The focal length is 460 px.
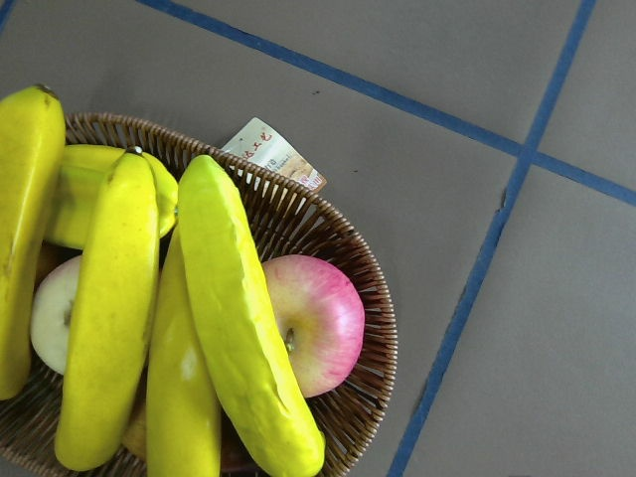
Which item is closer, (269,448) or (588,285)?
(269,448)

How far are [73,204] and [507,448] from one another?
327 mm

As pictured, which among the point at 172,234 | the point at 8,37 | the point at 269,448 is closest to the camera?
the point at 269,448

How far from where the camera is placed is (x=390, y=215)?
333mm

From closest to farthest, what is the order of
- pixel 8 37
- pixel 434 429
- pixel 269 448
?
1. pixel 269 448
2. pixel 434 429
3. pixel 8 37

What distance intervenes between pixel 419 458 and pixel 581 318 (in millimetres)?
152

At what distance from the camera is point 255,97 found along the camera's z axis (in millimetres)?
340

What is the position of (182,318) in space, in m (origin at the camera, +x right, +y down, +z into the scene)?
(-0.068, 0.041, 0.230)

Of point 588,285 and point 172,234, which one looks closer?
point 172,234

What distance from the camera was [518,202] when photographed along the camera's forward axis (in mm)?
331

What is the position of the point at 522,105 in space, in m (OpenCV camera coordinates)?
(0.148, -0.096, 0.335)

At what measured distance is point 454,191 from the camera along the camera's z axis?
33.3 cm

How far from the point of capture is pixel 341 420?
0.293 metres

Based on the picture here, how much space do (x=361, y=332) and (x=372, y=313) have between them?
0.031 meters

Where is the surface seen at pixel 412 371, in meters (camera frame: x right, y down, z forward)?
(0.066, 0.095, 0.326)

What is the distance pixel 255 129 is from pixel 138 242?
141mm

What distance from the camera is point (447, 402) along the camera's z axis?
1.065ft

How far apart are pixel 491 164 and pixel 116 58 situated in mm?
289

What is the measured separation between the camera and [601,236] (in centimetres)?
32.8

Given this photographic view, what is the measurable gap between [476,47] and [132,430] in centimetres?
33.9

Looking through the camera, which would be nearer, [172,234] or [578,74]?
[172,234]

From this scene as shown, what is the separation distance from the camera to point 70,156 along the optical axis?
0.273 m

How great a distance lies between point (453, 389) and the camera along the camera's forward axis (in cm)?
32.5
